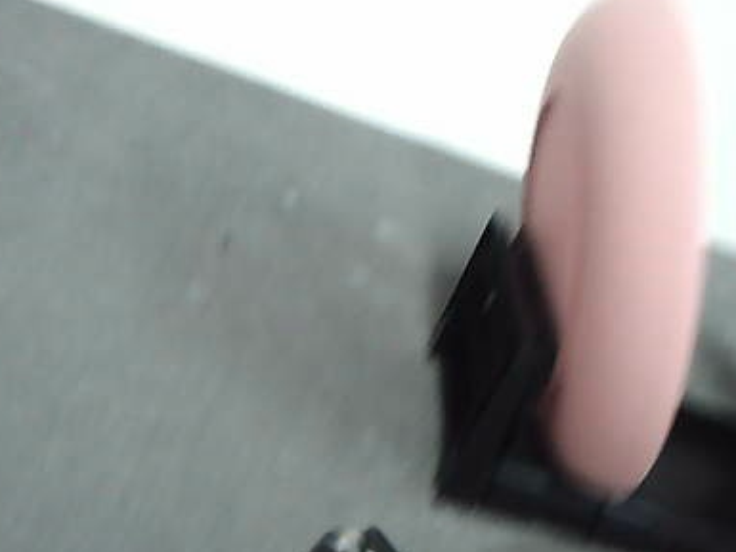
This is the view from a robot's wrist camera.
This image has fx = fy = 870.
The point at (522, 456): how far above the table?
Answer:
Its height is 27 mm.
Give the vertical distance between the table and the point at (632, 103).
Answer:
It's 171 mm up.
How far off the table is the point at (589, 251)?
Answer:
Its height is 125 mm.
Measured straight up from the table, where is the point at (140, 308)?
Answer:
Its height is 0 mm.
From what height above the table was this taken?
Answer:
It's 224 mm up.
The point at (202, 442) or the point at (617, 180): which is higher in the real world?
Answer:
It's the point at (617, 180).
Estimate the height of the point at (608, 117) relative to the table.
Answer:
Its height is 164 mm.
